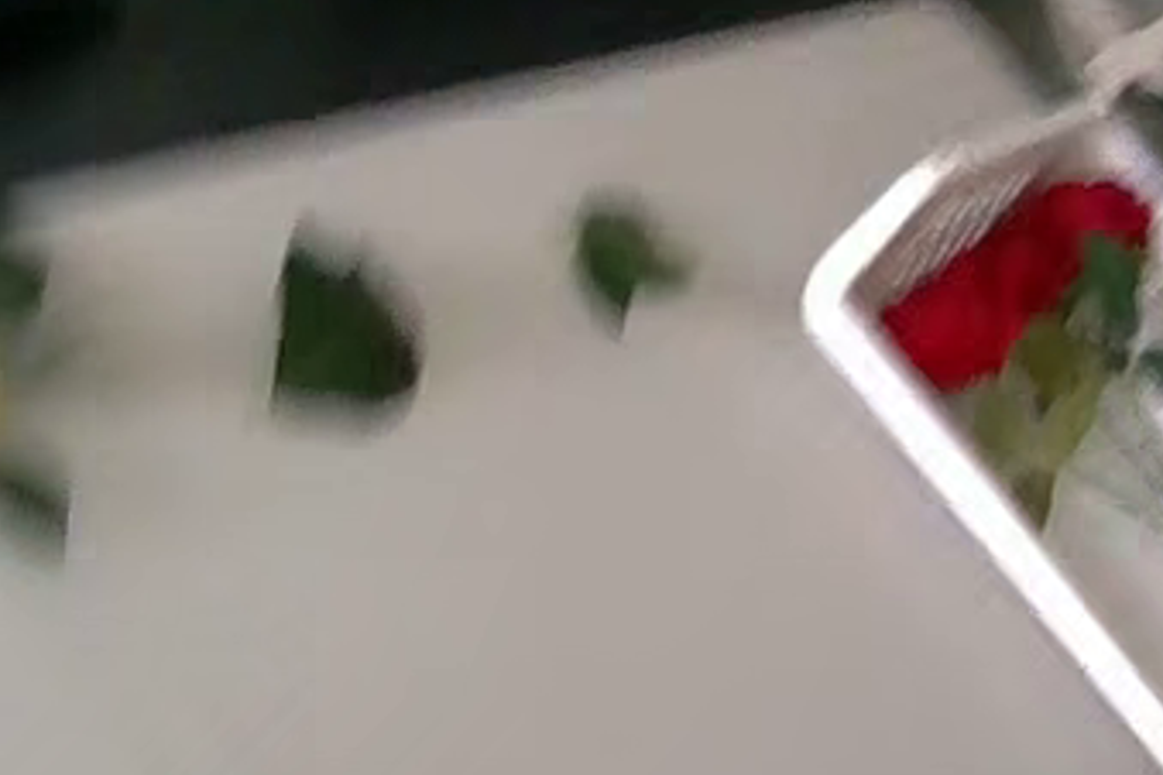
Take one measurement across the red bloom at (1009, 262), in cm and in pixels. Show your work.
Physical size ≈ 6.1 cm
Endpoints: (987, 235), (1048, 309)
Size in pixels = √((1048 − 987)² + (309 − 235)²) = 96 px
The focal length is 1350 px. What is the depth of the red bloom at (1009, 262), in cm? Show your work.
Distance from the camera = focal length × physical size ÷ size in pixels = 1350 × 6.1 ÷ 96 = 85.8 cm
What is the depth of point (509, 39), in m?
1.959
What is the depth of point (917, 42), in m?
1.036
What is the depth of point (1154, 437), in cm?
91.9
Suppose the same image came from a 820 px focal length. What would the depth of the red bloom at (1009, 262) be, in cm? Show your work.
Distance from the camera = focal length × physical size ÷ size in pixels = 820 × 6.1 ÷ 96 = 52.1 cm
